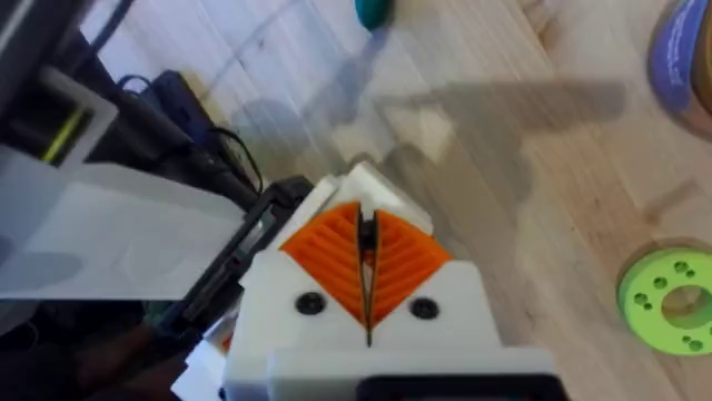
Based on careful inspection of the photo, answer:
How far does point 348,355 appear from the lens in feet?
0.323

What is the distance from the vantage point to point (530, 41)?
12.95 inches

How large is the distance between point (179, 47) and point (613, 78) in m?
0.390

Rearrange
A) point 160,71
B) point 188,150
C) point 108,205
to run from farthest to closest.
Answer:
point 160,71, point 188,150, point 108,205

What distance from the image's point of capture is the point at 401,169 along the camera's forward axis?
374 millimetres

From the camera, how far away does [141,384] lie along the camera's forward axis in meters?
1.147

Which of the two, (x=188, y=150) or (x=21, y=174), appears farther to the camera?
(x=188, y=150)

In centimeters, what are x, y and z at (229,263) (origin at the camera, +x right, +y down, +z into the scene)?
(-6.8, 3.5, 21.0)

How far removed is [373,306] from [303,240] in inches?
1.60

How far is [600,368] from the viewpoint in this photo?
1.213 ft

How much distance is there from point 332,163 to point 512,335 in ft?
0.772

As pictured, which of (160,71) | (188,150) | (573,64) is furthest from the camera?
(160,71)

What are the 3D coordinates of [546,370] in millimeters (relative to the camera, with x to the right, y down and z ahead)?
(43, 41, 95)

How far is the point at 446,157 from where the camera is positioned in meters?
0.363

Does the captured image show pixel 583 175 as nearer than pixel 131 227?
No

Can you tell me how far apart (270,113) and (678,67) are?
31.9cm

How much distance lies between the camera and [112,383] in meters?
1.126

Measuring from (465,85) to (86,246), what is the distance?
29.5 centimetres

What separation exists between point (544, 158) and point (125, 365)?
1.264 metres

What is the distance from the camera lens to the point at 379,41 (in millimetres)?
355

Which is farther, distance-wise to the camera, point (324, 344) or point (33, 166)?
point (33, 166)

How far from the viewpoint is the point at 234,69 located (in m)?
0.391

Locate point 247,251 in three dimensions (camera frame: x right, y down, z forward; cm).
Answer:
(-5.8, 2.9, 20.9)
